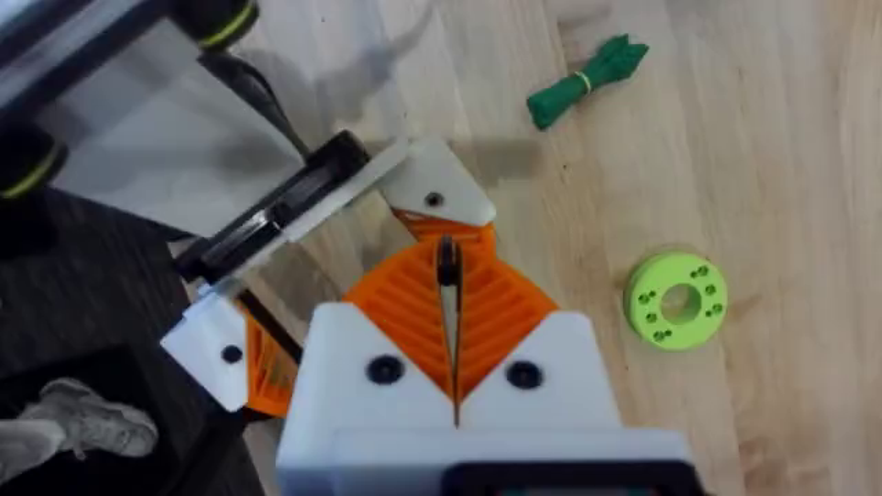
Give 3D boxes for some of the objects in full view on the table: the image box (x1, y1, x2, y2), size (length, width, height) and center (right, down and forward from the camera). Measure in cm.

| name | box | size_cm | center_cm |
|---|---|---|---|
| green bundled cloth | [526, 34, 649, 131] | [9.8, 3.0, 2.8] | [11.4, -13.4, 40.3] |
| lime green plastic ring | [624, 252, 728, 350] | [9.2, 8.4, 2.1] | [20.6, 4.5, 44.9] |

